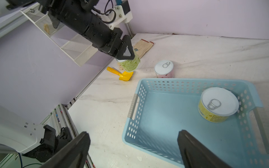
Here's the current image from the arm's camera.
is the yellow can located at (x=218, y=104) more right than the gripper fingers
Yes.
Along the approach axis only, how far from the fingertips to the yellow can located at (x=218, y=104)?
Estimated 132 mm.
